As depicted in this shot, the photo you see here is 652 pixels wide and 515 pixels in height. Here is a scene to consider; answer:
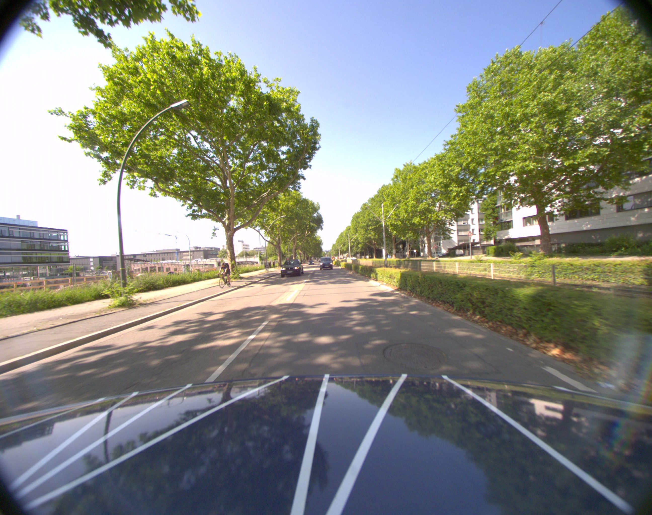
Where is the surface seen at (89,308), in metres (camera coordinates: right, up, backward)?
(-10.23, -2.08, -9.86)

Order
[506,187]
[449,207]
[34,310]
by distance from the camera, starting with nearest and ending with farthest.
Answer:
[34,310], [506,187], [449,207]

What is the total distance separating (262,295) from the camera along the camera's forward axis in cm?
1181

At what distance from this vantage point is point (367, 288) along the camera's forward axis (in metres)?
11.6

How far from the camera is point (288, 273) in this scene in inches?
864

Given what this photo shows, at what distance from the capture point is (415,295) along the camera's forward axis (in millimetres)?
8003

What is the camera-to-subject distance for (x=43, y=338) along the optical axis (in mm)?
5980

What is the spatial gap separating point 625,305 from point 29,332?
51.6 ft

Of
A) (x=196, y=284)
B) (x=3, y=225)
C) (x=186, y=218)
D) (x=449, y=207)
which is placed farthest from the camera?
(x=3, y=225)

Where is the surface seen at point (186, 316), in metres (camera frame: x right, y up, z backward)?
(-5.05, -2.00, -8.19)

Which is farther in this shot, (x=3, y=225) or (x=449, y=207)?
(x=3, y=225)

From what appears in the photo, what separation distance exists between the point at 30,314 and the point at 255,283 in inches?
451

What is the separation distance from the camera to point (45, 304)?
9477 millimetres

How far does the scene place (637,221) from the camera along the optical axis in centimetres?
2435

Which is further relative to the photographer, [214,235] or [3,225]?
[3,225]

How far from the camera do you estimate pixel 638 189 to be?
24.2 metres

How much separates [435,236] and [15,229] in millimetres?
125485

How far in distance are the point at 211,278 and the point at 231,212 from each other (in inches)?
283

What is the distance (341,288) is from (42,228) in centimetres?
11401

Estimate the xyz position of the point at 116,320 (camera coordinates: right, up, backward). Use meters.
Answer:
(-7.04, -2.02, -7.65)

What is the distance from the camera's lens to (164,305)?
1008 cm

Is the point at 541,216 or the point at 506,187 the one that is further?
the point at 506,187

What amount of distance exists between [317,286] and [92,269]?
13430 mm
